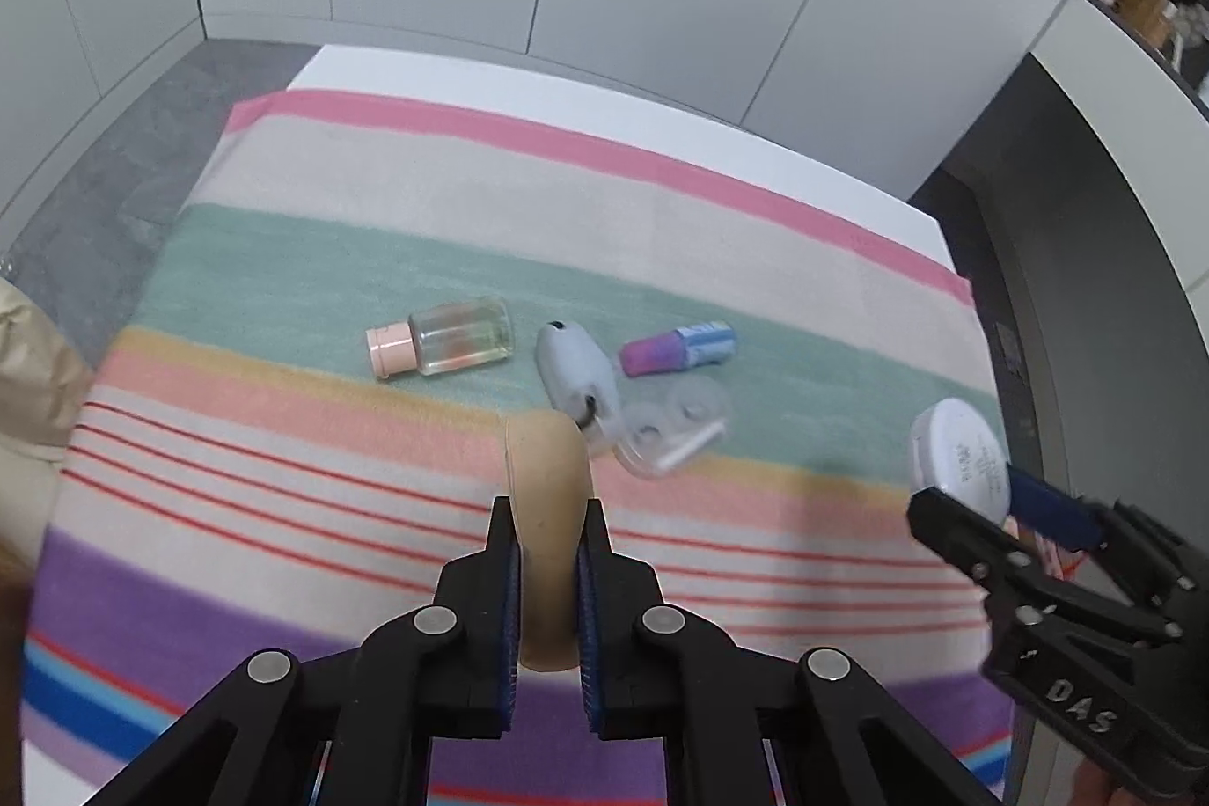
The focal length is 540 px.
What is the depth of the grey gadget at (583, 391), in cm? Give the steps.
True size ≈ 5.6 cm
Opposite edges: (557, 321), (604, 444)
Apparent size = √((604 − 557)² + (444 − 321)²) = 132 px
Depth = focal length × true size ÷ apparent size = 540 × 5.6 ÷ 132 = 22.9 cm
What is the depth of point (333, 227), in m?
0.258
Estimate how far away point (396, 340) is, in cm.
21.3
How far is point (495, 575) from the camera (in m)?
0.088
